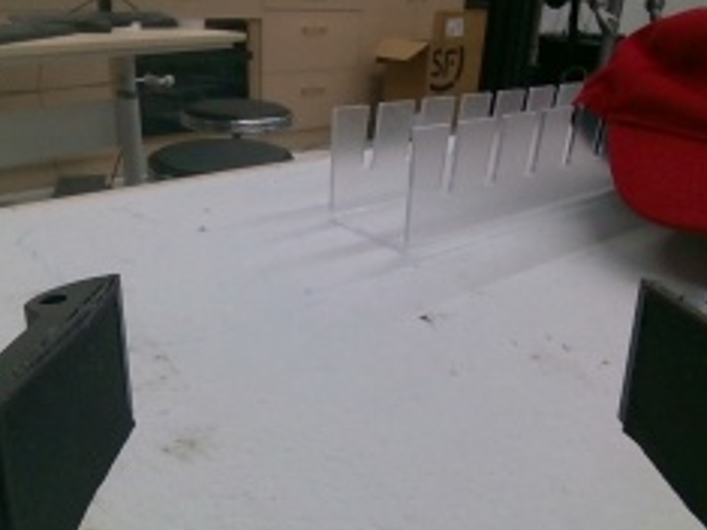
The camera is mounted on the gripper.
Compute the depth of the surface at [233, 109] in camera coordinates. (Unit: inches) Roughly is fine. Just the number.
73
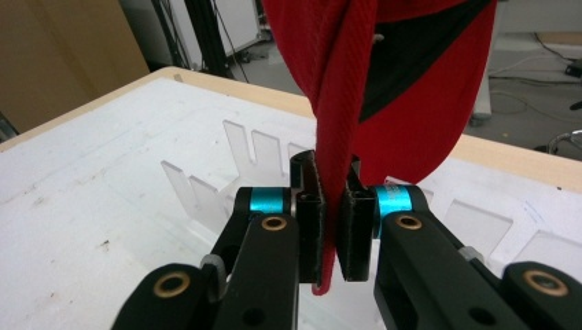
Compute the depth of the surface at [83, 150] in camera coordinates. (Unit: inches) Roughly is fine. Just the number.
15
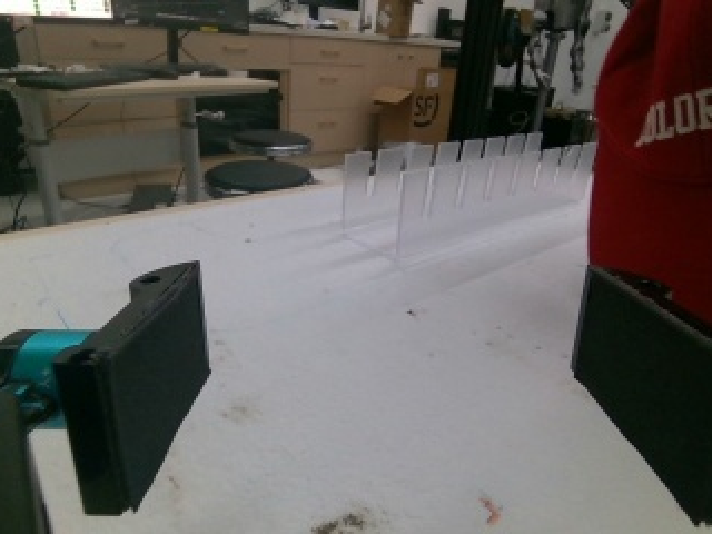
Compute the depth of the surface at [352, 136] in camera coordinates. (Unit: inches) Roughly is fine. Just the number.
127
